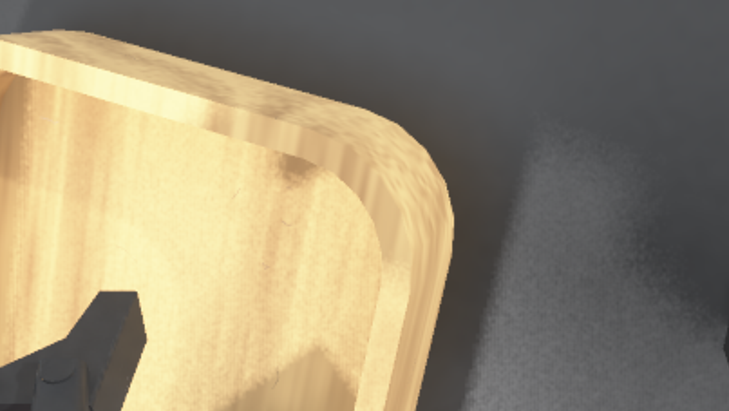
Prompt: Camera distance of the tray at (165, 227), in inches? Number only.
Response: 7.6

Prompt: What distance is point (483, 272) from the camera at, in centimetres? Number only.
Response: 17.5

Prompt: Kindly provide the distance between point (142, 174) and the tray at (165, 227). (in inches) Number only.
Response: 0.4

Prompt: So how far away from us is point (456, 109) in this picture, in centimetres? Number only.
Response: 17.0

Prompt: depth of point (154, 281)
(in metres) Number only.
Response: 0.196

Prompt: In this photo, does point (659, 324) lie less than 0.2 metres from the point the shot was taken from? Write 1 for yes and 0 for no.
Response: 1

